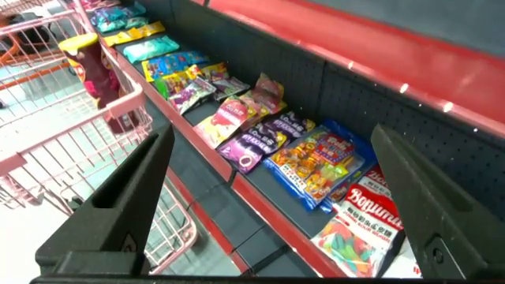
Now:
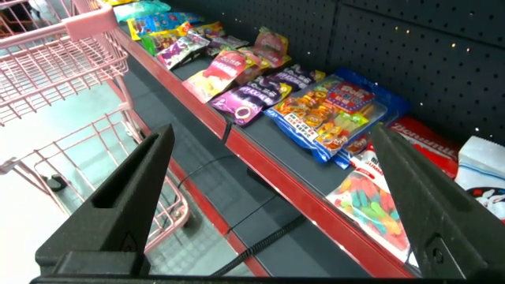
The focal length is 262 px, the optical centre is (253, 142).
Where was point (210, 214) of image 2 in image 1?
[215, 234]
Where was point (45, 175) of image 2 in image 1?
[67, 198]
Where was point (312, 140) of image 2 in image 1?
[302, 189]
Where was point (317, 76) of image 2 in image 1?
[308, 125]
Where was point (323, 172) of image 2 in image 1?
[310, 217]
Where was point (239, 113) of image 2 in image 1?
[242, 161]
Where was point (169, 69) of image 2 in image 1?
[181, 114]
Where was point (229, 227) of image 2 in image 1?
[233, 247]
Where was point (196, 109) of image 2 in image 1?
[206, 152]
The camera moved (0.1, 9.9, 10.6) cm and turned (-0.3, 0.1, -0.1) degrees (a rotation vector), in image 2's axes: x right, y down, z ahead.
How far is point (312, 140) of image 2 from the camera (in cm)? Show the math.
In image 1: (302, 189)
Lens distortion: small
Without the rotation = (302, 189) rotated by (0.3, -0.1, 0.1) degrees = (301, 188)
Disparity in y = 188 - 140 = 48 px
Pixels from centre = 188 - 142 = 46 px
Depth = (focal length * move down - pixels from centre * move ahead) / disparity = (262 * 9.9 - 46 * 10.6) / 48 = (2593.8 - 487.6) / 48 = 2106.2 / 48 = 43.9 cm
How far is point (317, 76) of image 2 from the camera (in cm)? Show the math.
In image 1: (308, 125)
Lens distortion: small
Without the rotation = (308, 125) rotated by (0.3, -0.1, 0.1) degrees = (308, 124)
Disparity in y = 124 - 76 = 48 px
Pixels from centre = 124 - 142 = -18 px
Depth = (focal length * move down - pixels from centre * move ahead) / disparity = (262 * 9.9 - (-18) * 10.6) / 48 = (2593.8 - (-190.8)) / 48 = 2784.6 / 48 = 58.0 cm
